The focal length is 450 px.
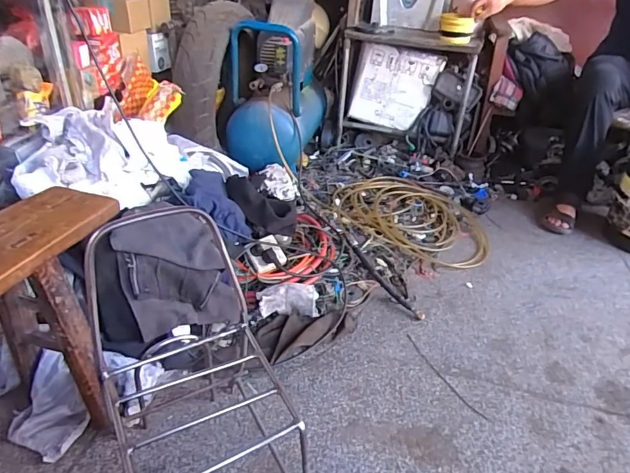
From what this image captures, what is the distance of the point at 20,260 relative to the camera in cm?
60.9

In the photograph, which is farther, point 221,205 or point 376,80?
point 376,80

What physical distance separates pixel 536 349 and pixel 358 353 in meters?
0.436

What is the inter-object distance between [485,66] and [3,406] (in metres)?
1.832

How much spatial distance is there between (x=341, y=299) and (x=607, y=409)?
62.3 cm

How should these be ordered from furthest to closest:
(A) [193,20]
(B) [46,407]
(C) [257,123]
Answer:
(C) [257,123]
(A) [193,20]
(B) [46,407]

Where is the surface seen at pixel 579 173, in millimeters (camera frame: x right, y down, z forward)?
(1056, -252, 1789)

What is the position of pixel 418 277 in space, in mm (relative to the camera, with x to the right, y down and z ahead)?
(296, 119, 1283)

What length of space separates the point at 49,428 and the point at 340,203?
994 millimetres

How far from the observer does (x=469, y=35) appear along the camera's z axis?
1585 millimetres

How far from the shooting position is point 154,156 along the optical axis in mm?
1071

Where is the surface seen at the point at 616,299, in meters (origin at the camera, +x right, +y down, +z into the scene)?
(0.844, 0.176, 1.256)

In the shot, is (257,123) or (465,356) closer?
(465,356)

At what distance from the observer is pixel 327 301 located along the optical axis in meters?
1.146

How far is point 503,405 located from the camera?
0.936 m

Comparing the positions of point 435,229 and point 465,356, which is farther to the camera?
point 435,229

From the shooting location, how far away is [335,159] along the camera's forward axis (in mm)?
1758

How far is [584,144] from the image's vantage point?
1.587m

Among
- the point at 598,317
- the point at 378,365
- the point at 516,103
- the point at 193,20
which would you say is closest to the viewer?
the point at 378,365

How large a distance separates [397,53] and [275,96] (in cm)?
50.0

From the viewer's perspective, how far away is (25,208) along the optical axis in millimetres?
719

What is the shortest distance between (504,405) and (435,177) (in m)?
0.962

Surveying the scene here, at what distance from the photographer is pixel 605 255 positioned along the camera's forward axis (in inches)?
56.00
